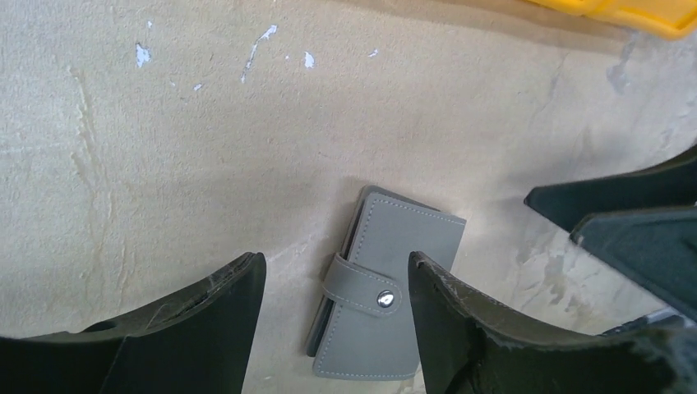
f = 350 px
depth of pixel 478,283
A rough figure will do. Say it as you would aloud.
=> two hundred fifty-seven millimetres
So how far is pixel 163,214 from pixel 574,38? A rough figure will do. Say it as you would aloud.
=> two hundred ninety-four millimetres
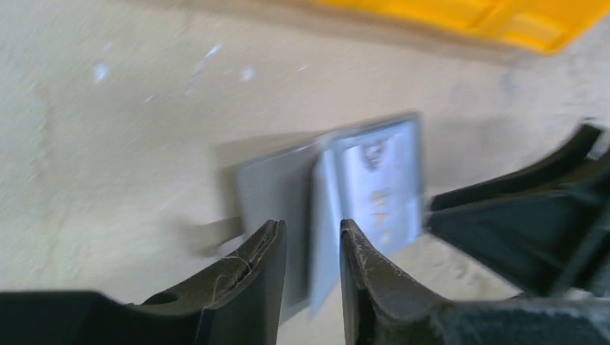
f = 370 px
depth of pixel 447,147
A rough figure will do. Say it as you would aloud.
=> three hundred thirteen millimetres
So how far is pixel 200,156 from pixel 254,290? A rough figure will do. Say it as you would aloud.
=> one hundred thirty millimetres
